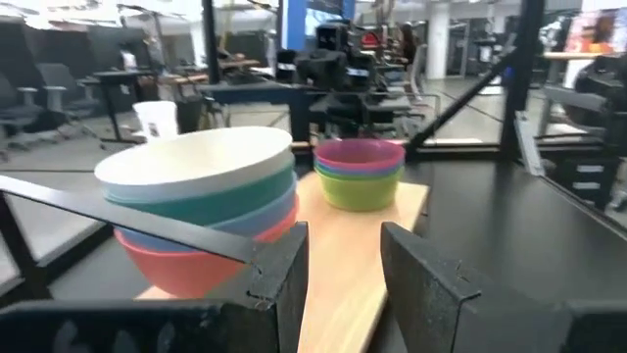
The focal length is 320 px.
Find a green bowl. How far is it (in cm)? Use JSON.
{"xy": [354, 195], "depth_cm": 41.1}
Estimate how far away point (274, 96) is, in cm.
112.8
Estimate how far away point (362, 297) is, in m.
0.274
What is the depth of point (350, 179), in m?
0.405
